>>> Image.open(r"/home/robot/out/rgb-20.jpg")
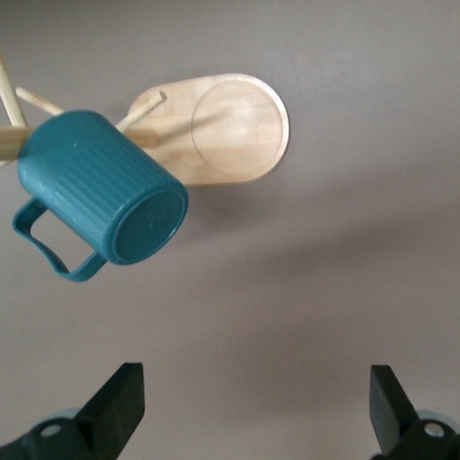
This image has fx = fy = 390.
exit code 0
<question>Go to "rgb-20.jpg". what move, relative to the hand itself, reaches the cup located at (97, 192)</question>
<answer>115 mm to the left, 76 mm up, 102 mm forward</answer>
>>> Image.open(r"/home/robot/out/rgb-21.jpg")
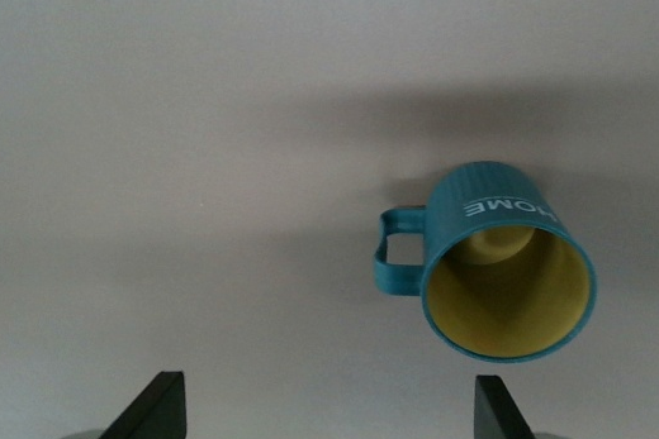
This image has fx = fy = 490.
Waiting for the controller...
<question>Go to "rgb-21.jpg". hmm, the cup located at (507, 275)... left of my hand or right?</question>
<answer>right</answer>
